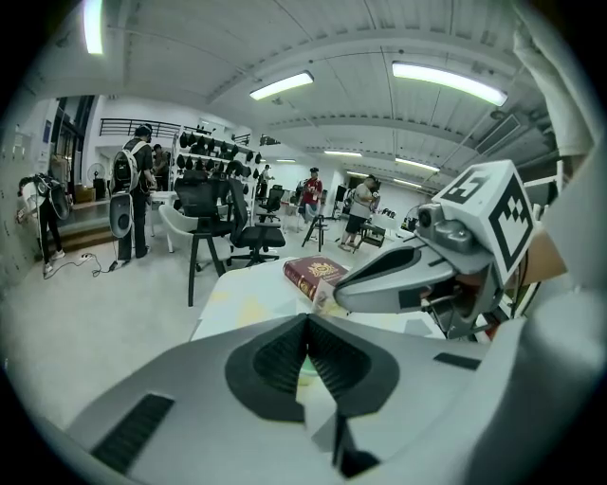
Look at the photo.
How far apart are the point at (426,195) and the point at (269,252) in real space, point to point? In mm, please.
5588mm.
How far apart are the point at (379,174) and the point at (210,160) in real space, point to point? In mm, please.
5259mm.
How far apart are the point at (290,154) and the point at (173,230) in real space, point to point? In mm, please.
4859mm.
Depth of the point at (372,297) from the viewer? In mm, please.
115mm.
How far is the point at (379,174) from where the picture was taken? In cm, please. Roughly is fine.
457cm.
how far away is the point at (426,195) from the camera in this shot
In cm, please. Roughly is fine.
402cm.
